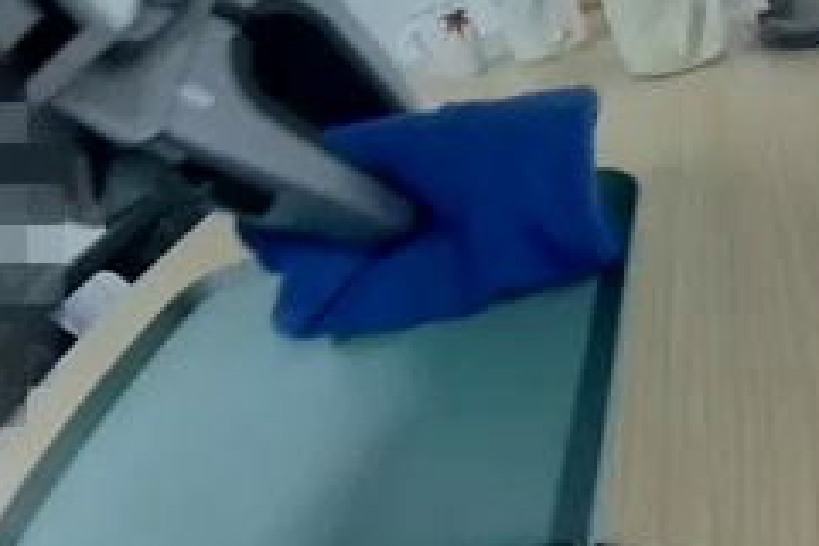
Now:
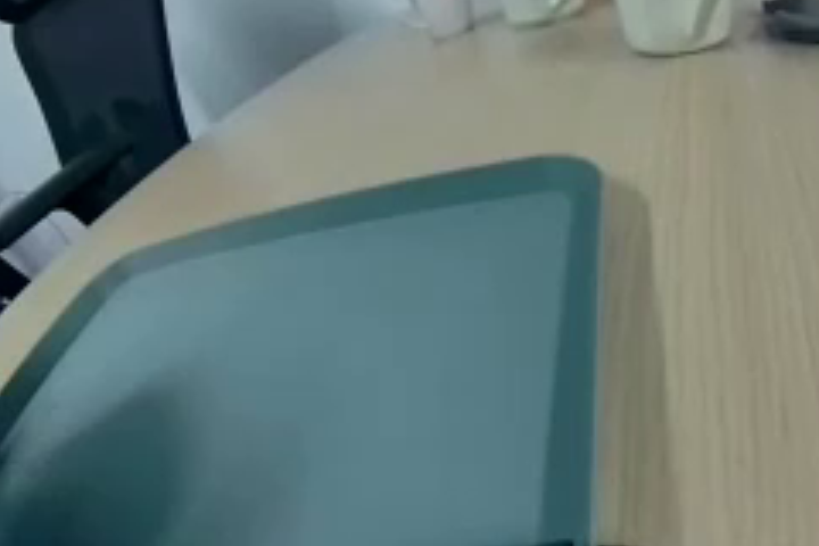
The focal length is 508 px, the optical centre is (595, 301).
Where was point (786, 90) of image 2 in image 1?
[780, 95]
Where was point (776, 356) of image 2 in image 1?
[768, 354]
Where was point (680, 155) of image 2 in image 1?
[677, 170]
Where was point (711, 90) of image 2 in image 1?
[708, 104]
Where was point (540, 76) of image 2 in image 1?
hidden
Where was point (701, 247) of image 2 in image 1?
[696, 255]
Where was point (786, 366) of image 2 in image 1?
[778, 363]
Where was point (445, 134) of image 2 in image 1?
hidden
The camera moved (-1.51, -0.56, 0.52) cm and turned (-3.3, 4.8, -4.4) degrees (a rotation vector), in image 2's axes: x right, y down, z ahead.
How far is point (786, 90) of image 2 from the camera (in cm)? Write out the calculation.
Match in image 1: (780, 95)
Lens distortion: too large to triangulate
Depth ≈ 26.6 cm
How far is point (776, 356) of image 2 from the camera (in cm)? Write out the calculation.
Match in image 1: (768, 354)
Lens distortion: small
Without the rotation = (768, 354) rotated by (3.3, -4.8, 4.4) degrees = (718, 335)
Disparity in x = 718 − 776 = -58 px
Pixels from centre = 718 − 595 = 123 px
Depth = (focal length × move right − pixels from centre × move ahead) / disparity = (508 × (-1.51) − 123 × 0.52) / (-58) = (-767.08 − 63.96) / (-58) = -831.04 / (-58) = 14.3 cm
